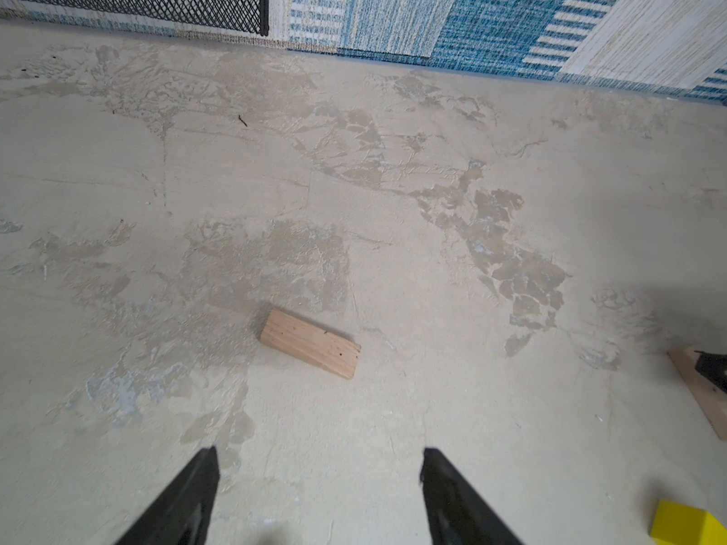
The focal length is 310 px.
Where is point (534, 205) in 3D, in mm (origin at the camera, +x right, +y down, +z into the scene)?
(186, -71, 370)

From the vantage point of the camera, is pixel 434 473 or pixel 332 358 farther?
pixel 332 358

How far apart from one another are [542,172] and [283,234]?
32.0 cm

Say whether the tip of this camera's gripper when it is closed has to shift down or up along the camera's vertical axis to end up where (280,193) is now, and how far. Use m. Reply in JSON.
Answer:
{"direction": "up", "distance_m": 0.120}

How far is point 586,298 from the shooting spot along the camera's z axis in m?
0.341

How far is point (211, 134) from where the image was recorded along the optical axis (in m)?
0.285

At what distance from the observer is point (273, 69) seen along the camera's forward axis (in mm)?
339

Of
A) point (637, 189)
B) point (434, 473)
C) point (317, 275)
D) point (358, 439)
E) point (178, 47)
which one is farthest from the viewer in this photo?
point (637, 189)

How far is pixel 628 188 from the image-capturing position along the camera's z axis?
426 millimetres

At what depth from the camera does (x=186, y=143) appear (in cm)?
27.4

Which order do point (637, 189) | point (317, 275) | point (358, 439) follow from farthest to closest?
point (637, 189) > point (317, 275) > point (358, 439)

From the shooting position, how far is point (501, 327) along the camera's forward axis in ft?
0.986

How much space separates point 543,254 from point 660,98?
0.395 m

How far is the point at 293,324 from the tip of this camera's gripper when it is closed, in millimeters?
143

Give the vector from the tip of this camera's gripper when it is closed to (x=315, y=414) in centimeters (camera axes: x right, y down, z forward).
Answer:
(-2.3, 5.1, 13.4)

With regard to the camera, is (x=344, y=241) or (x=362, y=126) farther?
(x=362, y=126)

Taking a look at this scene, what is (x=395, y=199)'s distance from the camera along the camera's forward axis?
32.0 centimetres

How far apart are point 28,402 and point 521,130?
1.780 feet

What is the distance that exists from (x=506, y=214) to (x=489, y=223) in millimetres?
26

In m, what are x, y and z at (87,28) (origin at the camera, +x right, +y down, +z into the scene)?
(-0.304, -0.252, 0.289)

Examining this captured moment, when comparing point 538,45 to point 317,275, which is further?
point 538,45

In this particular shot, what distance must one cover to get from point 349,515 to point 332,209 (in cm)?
22.8

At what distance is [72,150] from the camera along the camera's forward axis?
9.42 inches

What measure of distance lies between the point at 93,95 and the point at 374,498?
0.419m

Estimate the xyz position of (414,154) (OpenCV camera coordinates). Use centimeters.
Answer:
(5.4, -12.4, 34.9)

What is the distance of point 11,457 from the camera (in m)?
0.165

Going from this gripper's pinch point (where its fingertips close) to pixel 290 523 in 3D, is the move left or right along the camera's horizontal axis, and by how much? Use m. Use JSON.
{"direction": "left", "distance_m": 0.035}
